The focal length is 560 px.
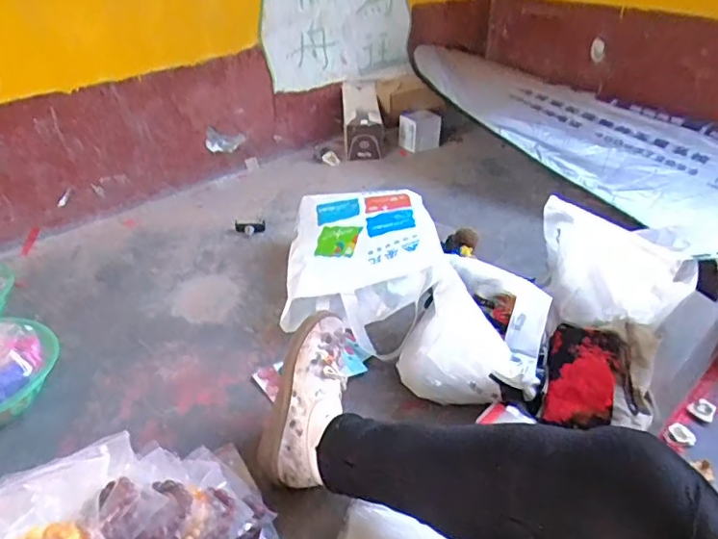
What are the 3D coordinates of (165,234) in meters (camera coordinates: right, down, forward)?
(-0.459, -0.083, 1.337)

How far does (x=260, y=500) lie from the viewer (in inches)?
27.36

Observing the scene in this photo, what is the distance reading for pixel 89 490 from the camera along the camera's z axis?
0.625 metres

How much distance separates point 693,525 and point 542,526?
0.391 ft

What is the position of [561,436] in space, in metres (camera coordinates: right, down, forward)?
(0.186, 0.154, 0.520)

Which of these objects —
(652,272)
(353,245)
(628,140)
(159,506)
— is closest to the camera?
(159,506)

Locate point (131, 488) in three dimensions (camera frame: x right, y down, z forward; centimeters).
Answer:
(-24.3, 23.3, 60.2)

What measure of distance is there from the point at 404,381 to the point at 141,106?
0.962 metres

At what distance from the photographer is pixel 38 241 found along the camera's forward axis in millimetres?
1296

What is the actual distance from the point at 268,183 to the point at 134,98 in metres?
0.423

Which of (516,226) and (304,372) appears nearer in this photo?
(304,372)

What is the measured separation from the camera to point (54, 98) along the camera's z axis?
48.43 inches

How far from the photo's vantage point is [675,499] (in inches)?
18.08

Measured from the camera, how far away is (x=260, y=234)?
1342 mm

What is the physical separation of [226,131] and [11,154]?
554 millimetres

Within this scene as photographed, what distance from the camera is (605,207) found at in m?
1.350

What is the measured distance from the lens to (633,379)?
0.861m

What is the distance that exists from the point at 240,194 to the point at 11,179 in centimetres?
53.5

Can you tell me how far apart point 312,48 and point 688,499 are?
1594 mm

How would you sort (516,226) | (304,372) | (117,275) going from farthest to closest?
(516,226)
(117,275)
(304,372)

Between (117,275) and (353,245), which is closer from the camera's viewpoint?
(353,245)

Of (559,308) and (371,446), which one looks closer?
(371,446)

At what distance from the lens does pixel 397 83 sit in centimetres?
173.5
